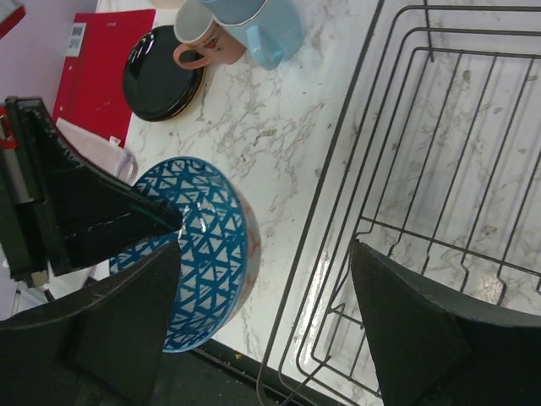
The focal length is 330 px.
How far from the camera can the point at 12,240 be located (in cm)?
16.9

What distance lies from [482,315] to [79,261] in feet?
0.694

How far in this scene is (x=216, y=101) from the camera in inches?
19.68

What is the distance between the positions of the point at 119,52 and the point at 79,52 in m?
0.126

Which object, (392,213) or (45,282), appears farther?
(392,213)

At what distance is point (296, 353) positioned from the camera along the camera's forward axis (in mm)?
407

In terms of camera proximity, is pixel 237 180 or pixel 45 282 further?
pixel 237 180

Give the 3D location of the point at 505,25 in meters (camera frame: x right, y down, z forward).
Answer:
(0.241, -0.181, 0.333)

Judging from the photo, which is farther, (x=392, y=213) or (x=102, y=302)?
(x=392, y=213)

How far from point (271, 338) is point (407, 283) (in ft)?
1.168

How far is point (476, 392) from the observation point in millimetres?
63

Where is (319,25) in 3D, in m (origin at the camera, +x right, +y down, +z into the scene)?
(0.066, -0.234, 0.431)

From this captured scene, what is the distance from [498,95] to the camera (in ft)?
1.084

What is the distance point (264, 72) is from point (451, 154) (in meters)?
0.268

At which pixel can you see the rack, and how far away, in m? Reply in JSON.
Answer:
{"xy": [331, 161], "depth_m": 0.406}

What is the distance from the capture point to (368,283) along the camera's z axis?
4.71 inches

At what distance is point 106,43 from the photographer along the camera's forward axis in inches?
25.10

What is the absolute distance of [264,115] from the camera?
458mm
